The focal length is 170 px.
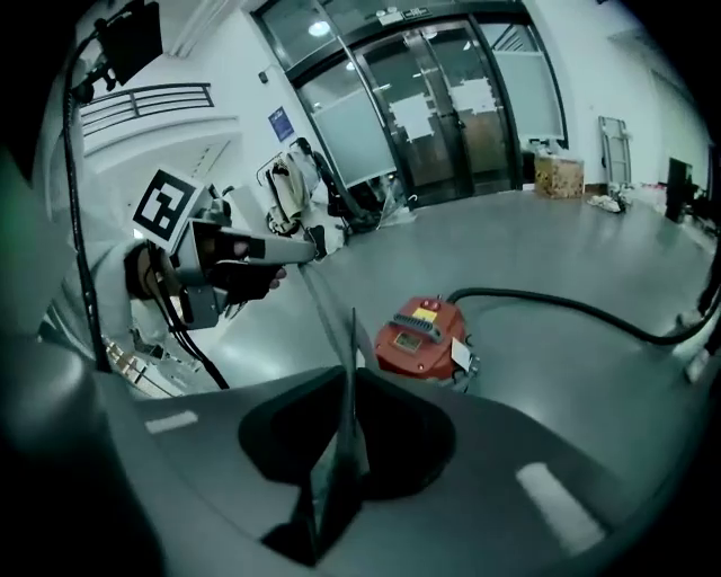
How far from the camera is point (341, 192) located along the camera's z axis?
6.895 feet

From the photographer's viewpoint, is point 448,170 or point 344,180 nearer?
point 448,170

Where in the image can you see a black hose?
[585,309]

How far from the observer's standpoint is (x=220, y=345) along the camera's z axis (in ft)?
5.222

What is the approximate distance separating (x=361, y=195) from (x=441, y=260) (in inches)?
75.14

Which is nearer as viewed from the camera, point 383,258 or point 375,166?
point 383,258

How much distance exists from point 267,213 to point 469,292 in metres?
2.783

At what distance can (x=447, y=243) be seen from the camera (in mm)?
1397

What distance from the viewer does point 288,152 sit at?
169.9 cm

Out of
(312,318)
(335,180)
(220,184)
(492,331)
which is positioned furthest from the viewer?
(220,184)

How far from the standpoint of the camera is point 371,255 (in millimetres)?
1789

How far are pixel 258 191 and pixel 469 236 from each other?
9.563 ft

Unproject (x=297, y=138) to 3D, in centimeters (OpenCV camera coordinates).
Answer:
(-76.6, -182.8, 170.8)

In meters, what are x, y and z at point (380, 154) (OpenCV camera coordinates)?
(0.305, -1.788, 2.057)

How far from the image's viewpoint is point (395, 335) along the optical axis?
423 millimetres

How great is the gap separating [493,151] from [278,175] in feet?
9.475

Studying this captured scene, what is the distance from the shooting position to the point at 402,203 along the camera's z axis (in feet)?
7.526

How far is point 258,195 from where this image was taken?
2.522m
